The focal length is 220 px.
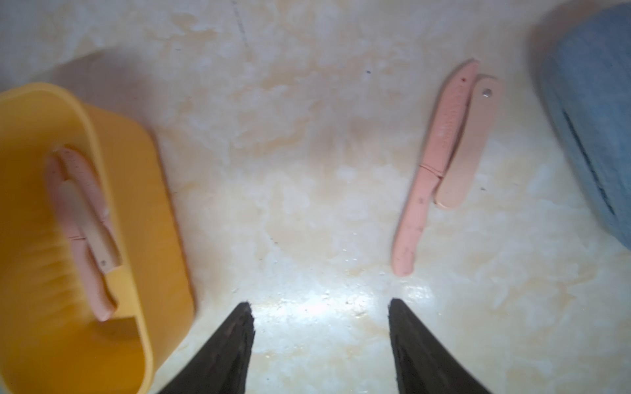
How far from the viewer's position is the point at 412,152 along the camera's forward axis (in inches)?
7.55

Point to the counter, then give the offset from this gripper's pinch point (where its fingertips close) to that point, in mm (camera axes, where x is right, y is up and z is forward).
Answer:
[307,153], offset (-9, 86, 110)

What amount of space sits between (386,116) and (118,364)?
1.152 feet

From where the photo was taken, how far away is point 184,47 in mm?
215

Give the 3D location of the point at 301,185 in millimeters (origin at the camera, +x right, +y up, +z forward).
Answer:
(-14, 8, 208)

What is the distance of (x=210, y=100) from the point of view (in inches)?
8.48

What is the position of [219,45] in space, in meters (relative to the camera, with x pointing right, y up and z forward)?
(-0.092, 0.132, 0.210)

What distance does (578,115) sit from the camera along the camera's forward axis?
14.6cm

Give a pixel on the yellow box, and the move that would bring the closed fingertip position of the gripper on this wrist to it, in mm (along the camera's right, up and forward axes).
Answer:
(160,218), offset (-147, 29, 113)

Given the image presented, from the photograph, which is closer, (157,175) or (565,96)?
(565,96)

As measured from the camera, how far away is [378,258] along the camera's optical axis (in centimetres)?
20.2

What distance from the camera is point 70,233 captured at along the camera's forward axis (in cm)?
24.5

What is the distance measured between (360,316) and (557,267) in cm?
16.7

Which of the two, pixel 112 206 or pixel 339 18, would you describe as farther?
pixel 339 18

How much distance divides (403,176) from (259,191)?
133 mm

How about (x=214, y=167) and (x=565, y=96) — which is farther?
(x=214, y=167)

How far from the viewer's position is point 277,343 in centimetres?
22.2

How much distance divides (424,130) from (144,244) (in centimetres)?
25.2

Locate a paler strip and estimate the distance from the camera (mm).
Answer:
[468, 142], 181 mm

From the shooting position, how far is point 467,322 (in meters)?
0.195

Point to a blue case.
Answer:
(587,119)
